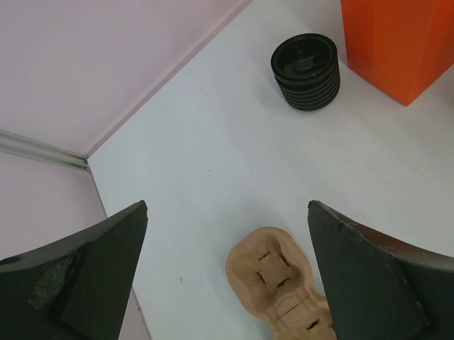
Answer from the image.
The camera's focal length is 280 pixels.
If the orange paper bag at pixel x=399, y=40 were nudged toward the picture's centre line, which way would it travel, left or right? left
Is the part of the orange paper bag at pixel x=399, y=40 lost if only the left half of the frame is kept? yes
